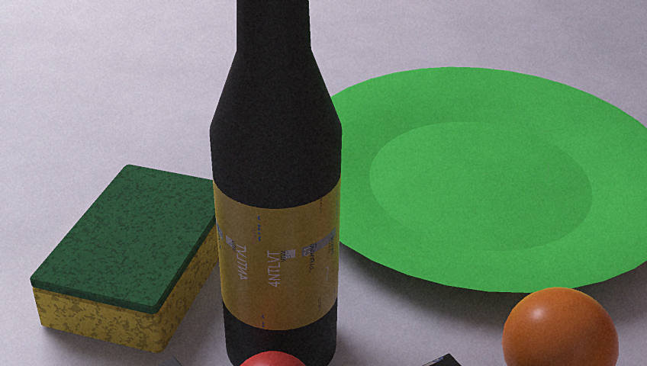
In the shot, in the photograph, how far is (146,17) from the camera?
808mm

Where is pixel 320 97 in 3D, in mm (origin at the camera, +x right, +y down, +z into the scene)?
(-1, -37, 379)

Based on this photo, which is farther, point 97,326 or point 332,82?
point 332,82

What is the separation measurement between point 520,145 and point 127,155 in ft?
0.923

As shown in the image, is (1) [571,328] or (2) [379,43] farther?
(2) [379,43]

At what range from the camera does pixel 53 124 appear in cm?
65.8

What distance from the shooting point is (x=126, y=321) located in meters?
0.463

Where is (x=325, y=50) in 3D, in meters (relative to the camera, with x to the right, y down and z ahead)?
(0.002, -0.114, 0.759)

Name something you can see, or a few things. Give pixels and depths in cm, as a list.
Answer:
- sponge (132, 260): 48.0 cm

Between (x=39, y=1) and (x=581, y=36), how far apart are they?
50.2 centimetres

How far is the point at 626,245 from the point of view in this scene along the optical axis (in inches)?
20.73

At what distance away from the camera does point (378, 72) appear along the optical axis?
2.388 feet

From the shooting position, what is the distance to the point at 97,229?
1.644 ft

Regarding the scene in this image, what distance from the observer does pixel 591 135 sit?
2.076 feet

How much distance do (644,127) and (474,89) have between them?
0.419 ft

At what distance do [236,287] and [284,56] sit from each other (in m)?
0.123

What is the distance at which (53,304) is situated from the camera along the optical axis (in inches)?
18.61

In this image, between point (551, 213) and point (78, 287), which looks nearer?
point (78, 287)
